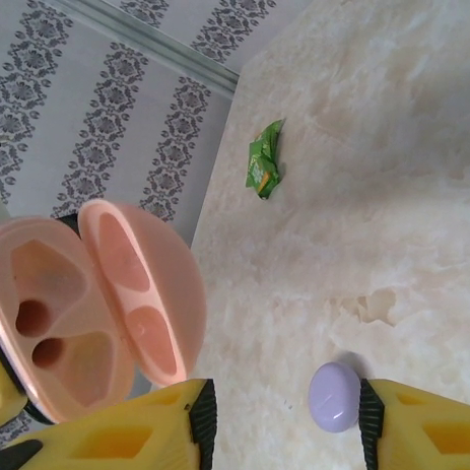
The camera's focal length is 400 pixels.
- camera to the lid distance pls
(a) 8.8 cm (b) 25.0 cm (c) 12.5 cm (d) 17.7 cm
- (a)
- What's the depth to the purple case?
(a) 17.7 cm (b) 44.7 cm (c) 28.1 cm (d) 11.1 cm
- (c)
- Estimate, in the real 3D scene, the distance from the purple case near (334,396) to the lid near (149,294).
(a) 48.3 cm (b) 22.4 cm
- (b)
